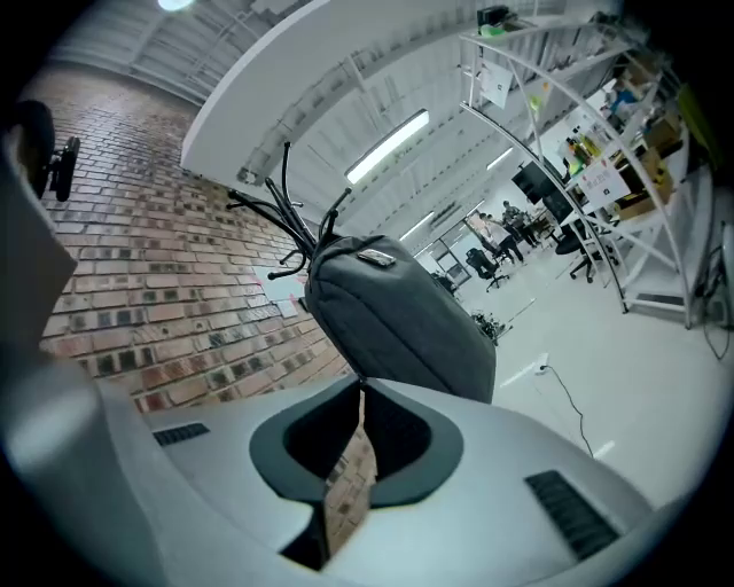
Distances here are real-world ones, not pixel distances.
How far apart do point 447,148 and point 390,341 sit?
403.0 cm

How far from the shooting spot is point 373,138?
1737mm

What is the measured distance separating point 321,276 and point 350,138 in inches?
86.11

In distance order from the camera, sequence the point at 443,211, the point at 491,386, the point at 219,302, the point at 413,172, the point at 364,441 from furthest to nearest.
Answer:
the point at 443,211, the point at 413,172, the point at 364,441, the point at 219,302, the point at 491,386

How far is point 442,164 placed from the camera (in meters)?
3.01

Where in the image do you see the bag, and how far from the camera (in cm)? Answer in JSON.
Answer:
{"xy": [396, 315], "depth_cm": 23.5}

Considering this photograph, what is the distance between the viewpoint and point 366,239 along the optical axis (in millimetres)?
376

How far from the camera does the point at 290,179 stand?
166.8 centimetres

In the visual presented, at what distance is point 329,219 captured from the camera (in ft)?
1.18

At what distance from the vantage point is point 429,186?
3493mm

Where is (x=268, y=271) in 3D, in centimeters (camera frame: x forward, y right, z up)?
(85.4, -50.7, 11.3)

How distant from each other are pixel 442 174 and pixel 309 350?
444.1cm

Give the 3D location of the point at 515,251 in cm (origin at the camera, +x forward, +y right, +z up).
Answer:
(359.3, 390.7, 105.4)

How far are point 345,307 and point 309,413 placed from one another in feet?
0.60

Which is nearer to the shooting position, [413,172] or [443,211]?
[413,172]

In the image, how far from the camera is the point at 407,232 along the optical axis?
4.85m

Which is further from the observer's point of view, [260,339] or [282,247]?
[282,247]

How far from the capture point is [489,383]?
223 millimetres
